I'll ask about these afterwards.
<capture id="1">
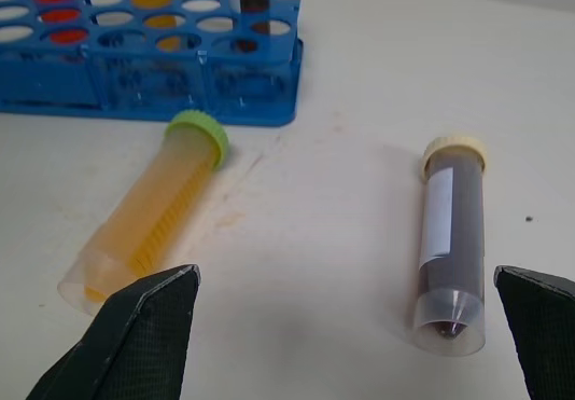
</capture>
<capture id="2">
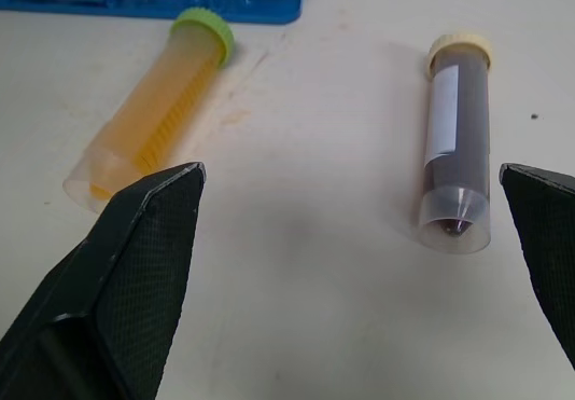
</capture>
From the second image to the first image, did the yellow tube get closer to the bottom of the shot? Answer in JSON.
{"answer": "yes"}
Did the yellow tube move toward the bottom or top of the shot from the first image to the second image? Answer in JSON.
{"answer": "top"}
